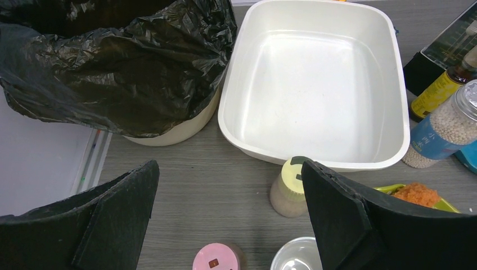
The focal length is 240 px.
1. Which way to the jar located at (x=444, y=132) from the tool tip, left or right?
Right.
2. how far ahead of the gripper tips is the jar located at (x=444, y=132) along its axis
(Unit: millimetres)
121 millimetres.
